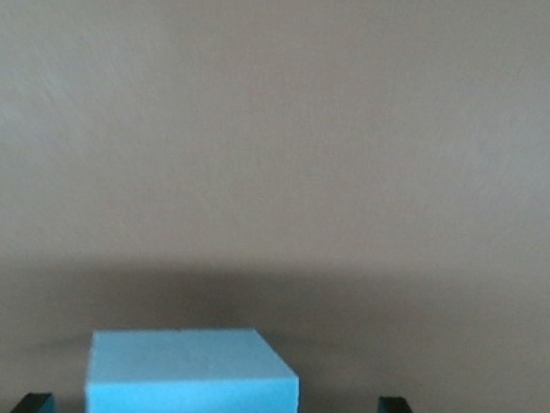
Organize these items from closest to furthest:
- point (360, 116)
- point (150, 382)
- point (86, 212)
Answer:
point (150, 382)
point (86, 212)
point (360, 116)

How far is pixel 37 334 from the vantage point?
190mm

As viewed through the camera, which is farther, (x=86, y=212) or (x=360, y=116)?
(x=360, y=116)

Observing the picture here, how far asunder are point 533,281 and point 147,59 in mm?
191

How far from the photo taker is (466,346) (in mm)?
239

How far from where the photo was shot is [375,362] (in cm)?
22.7

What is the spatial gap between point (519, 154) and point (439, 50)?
0.195 feet

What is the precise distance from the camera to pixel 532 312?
249mm

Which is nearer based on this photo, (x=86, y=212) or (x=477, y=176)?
(x=86, y=212)

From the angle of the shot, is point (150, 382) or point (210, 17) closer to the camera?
point (150, 382)

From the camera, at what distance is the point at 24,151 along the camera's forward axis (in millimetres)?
186

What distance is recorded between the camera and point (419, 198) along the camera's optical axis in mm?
230

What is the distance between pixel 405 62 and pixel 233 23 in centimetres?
7.3

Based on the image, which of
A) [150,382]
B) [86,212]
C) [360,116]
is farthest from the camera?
[360,116]

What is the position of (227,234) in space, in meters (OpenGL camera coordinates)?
(-0.018, -0.011, -0.208)

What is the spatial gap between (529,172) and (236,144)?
0.438 ft

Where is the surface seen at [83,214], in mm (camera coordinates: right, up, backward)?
(-68, -3, -193)

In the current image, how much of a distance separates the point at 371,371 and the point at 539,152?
0.400 feet

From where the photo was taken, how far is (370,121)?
22.2 cm

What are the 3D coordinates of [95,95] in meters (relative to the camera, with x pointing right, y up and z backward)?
(-0.064, 0.040, -0.192)

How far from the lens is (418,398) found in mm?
234

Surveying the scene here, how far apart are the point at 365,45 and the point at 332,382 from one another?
13.7cm

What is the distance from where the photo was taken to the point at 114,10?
193 mm
